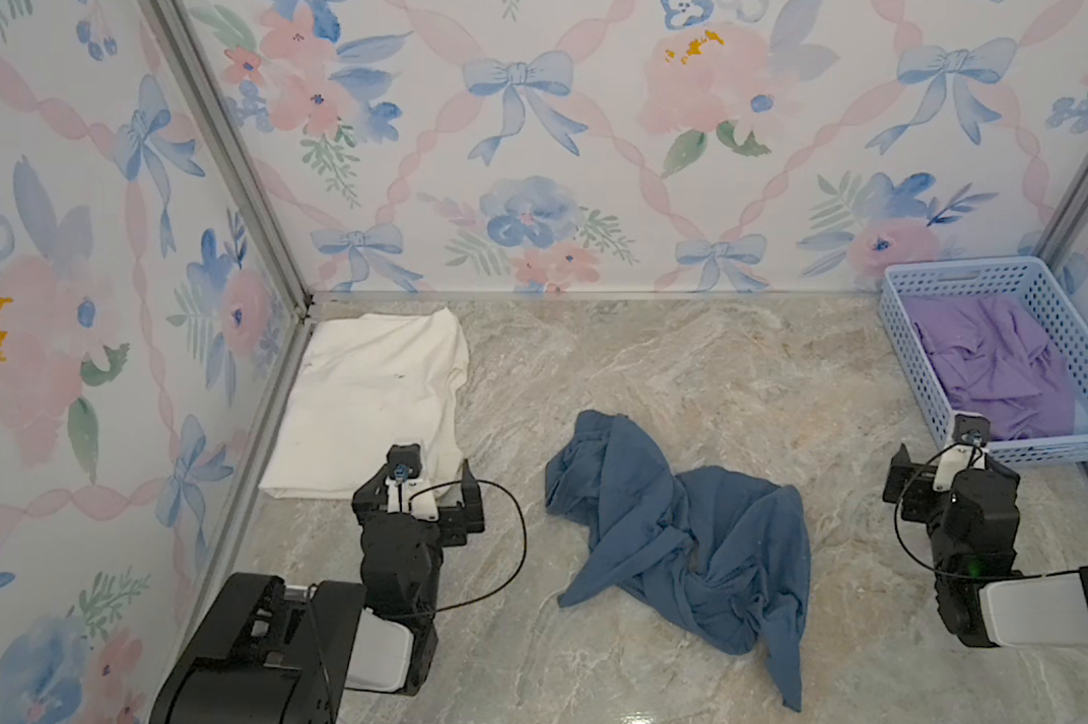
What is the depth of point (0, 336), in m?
0.65
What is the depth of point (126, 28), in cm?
84.8
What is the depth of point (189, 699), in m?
0.46
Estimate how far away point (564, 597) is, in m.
0.91
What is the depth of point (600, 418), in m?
1.08
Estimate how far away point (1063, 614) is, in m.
0.59
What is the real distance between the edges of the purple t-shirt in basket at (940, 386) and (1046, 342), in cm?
20.4
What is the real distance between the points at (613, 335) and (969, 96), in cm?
59.2
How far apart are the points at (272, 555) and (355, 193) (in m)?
0.53
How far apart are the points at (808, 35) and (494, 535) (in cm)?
73.9
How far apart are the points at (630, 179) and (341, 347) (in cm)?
50.4
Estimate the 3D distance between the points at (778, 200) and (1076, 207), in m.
0.43
